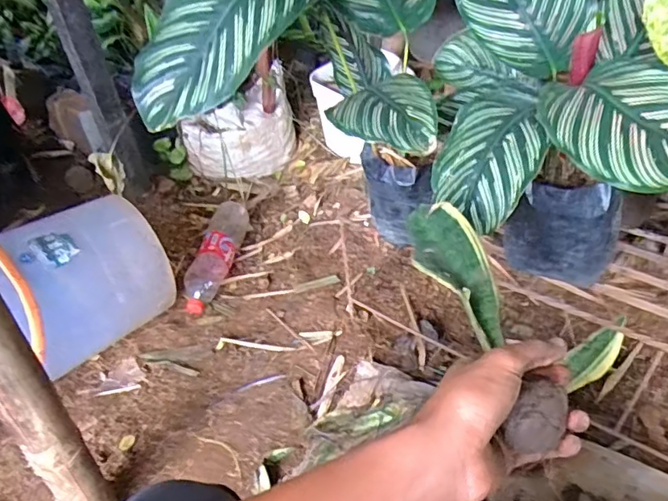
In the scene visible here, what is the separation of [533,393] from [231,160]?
120.5 cm

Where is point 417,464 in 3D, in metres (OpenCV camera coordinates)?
(0.045, 0.116, 0.294)

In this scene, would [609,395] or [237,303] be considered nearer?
[609,395]

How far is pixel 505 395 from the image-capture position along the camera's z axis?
12.58 inches

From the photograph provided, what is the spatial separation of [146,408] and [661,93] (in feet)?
3.053

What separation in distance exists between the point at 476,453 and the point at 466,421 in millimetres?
19

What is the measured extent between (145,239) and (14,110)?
1061 millimetres

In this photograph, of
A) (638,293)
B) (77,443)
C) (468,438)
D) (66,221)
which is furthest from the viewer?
(638,293)

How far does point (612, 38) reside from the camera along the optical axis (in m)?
0.593

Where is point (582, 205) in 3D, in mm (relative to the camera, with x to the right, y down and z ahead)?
(313, -56, 685)

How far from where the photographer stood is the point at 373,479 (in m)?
0.291

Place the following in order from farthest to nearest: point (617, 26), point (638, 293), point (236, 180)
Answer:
point (236, 180)
point (638, 293)
point (617, 26)

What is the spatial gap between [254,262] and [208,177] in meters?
0.341

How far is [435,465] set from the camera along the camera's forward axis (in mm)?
296

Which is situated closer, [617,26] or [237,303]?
[617,26]

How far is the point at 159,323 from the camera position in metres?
1.156

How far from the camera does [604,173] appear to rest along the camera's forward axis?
1.614ft

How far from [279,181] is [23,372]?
99.3 centimetres

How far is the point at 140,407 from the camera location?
101.0 centimetres

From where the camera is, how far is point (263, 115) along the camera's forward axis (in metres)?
1.451

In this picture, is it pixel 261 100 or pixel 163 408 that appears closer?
pixel 163 408

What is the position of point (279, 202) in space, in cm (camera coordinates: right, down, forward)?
(-14.6, -12.8, 145.5)

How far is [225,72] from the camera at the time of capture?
58.1 cm
